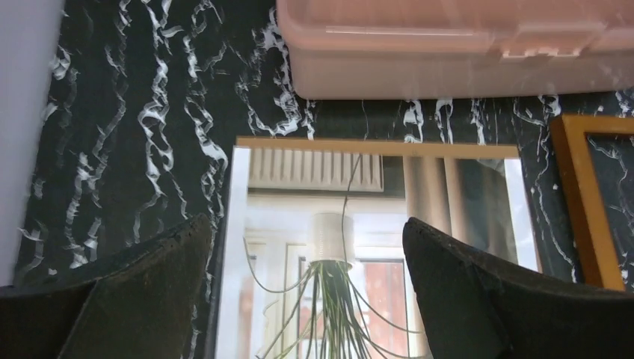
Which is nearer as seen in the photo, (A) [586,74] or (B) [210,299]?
(B) [210,299]

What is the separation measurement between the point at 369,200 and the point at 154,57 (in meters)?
0.285

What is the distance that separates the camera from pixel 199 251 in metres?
0.134

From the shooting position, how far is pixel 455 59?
0.274 m

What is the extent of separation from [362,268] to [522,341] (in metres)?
0.243

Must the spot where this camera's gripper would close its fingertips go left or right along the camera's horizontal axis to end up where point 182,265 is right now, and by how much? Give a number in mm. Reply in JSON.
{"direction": "left", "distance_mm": 44}

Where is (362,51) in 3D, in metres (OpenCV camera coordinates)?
(0.041, -0.105, 0.258)

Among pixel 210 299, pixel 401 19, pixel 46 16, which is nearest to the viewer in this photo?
pixel 401 19

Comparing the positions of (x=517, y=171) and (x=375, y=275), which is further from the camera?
(x=517, y=171)

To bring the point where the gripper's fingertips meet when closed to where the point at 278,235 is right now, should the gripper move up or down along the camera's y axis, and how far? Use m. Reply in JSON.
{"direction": "down", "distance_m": 0.033}

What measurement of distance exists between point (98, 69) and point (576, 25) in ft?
1.483

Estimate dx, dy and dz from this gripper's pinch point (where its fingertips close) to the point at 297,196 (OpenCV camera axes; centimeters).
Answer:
(-1.1, -0.4, 17.4)

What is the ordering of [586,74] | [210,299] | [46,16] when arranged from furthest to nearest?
[46,16] → [586,74] → [210,299]

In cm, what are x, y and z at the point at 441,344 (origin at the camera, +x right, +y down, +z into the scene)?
(4.4, 5.4, 10.7)

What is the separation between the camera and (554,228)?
33.1 centimetres

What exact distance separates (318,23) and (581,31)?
0.674 feet

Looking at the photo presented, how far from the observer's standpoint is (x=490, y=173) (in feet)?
1.122

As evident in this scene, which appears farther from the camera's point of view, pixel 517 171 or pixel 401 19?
pixel 517 171

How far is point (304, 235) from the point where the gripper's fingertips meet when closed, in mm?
165

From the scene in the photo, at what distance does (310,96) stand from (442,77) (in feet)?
0.426

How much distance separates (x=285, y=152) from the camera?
1.095 ft

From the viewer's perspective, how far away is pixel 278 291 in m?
0.295

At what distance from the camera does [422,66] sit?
11.15 inches

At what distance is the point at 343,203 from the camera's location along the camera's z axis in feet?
1.060

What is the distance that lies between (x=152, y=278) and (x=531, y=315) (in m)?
0.096

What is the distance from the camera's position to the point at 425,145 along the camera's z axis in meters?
0.347

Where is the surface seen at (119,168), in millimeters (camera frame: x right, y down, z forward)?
(-192, -14, 323)
